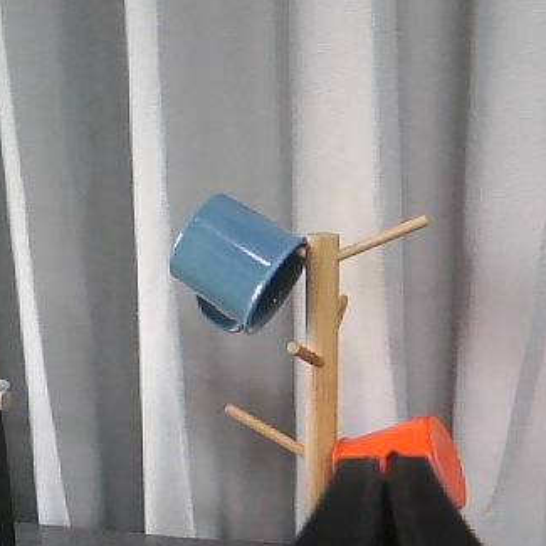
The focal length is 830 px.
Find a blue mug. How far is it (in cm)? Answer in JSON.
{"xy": [237, 259], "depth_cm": 53.7}
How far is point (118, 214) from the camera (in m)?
0.71
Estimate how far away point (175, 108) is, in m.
0.65
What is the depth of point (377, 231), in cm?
64.7
